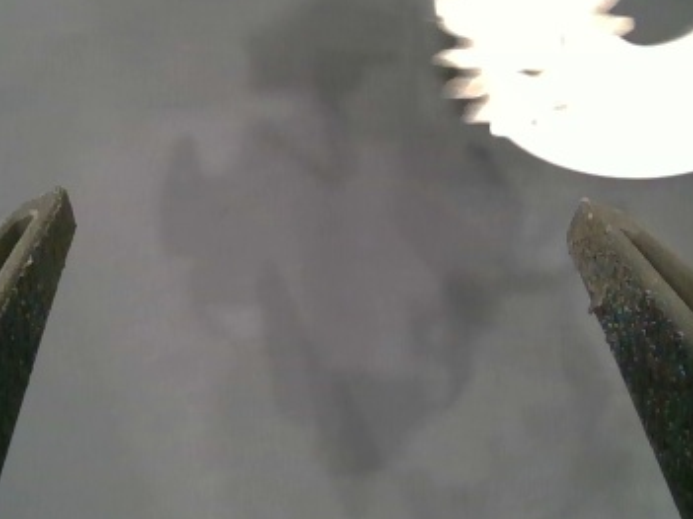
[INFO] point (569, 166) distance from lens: 9.1 inches
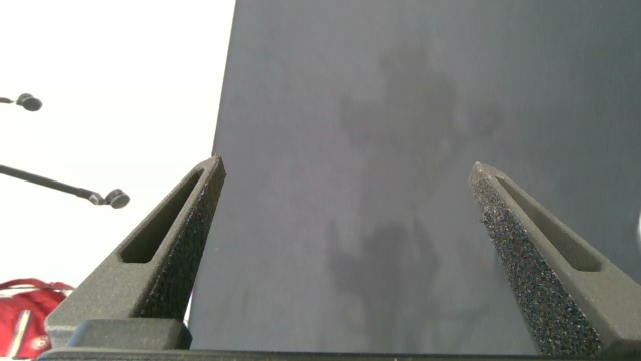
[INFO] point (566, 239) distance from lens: 3.5 inches
